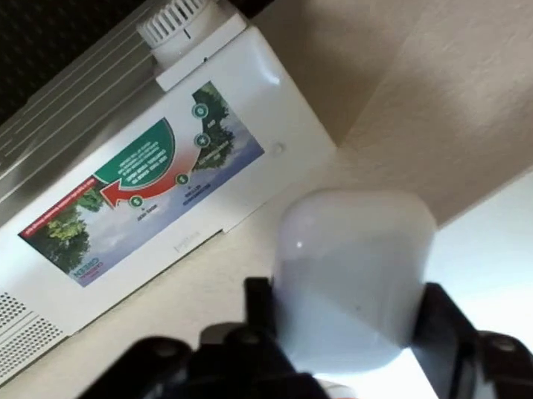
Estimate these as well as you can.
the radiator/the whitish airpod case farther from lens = radiator
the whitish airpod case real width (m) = 0.043
